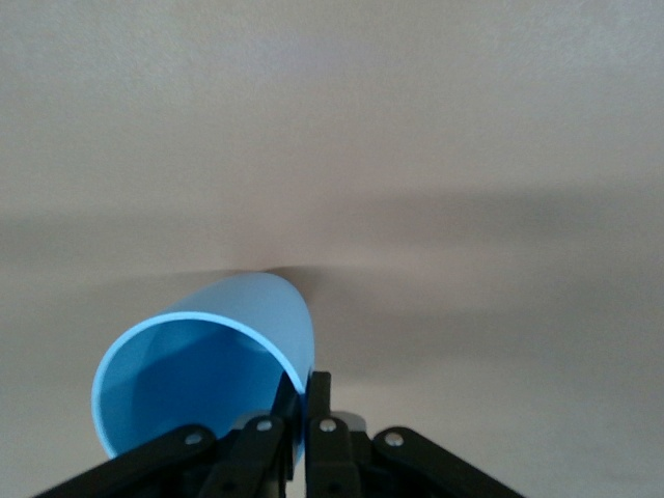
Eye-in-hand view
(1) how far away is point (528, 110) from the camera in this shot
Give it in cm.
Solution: 21.9
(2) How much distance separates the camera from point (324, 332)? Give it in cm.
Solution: 26.3
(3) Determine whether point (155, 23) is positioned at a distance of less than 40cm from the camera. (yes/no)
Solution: yes
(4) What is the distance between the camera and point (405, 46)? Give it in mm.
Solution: 209
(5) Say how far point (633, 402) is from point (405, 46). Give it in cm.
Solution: 28.4
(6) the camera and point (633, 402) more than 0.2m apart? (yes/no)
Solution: yes
